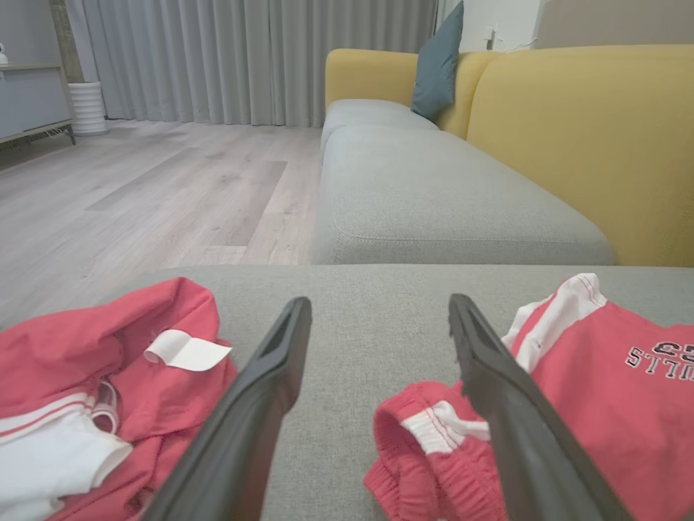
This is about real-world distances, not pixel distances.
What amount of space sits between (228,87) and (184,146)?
115.2 centimetres

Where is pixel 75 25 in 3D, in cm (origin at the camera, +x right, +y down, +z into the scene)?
(-223.9, -194.0, 305.1)

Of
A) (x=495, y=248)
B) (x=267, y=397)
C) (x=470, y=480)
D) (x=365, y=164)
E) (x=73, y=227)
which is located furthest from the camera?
(x=73, y=227)

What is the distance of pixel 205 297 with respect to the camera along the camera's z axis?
27.7 cm

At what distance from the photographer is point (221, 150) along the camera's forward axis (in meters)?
2.619

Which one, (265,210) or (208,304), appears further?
(265,210)

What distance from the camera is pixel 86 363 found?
8.62 inches

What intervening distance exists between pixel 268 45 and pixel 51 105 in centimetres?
182.0

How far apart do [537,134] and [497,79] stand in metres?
0.412

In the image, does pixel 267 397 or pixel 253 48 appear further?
pixel 253 48

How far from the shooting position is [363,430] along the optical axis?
0.735 feet

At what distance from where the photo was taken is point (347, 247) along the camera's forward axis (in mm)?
604

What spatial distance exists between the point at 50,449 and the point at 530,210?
0.727 meters

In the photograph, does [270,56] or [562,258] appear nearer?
[562,258]

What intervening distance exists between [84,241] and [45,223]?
0.268 m

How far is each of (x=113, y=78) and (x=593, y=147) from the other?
13.362 ft

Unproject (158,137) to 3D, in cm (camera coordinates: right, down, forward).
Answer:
(-149.1, -98.0, 295.5)

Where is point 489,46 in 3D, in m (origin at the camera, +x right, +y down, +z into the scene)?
(0.851, -1.284, 2.074)

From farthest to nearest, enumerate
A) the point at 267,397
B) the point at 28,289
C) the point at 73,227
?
the point at 73,227 > the point at 28,289 > the point at 267,397

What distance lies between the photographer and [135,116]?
3.599m

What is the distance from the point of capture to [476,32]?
7.430ft

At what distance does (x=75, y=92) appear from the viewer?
270.9 centimetres

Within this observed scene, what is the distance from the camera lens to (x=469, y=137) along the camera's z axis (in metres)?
1.514
